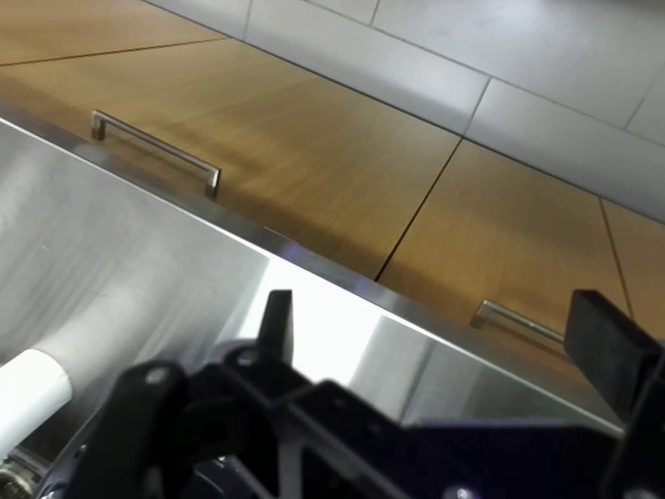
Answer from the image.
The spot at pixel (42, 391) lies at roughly 0.678 meters from the camera.
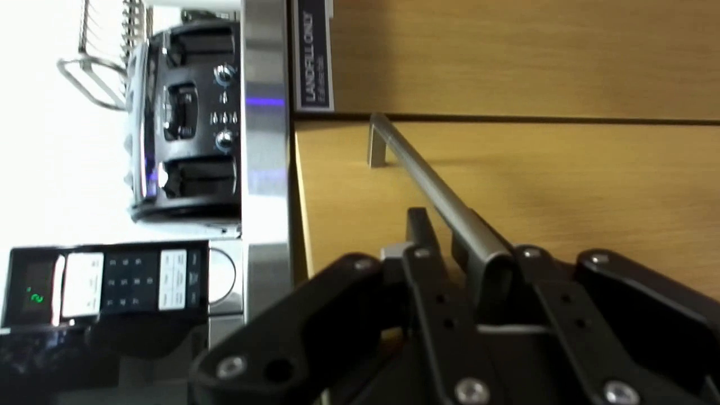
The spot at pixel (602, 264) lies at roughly 0.125 meters from the camera.
